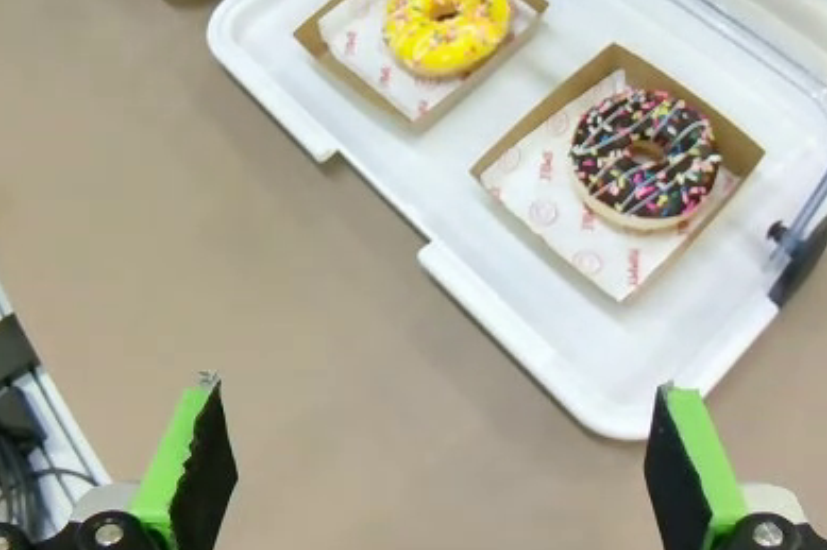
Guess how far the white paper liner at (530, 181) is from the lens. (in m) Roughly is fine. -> approximately 0.50 meters
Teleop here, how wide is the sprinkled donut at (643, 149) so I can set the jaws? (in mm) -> approximately 90 millimeters
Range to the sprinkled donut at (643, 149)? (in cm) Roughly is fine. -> approximately 46 centimeters
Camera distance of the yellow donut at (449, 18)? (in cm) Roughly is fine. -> approximately 55 centimeters
